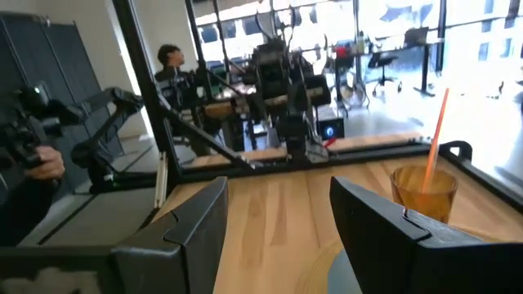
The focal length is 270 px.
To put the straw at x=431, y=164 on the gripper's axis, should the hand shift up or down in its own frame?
Down.
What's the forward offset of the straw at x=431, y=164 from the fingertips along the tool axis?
29.1 cm.
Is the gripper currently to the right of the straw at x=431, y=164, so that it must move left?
No.
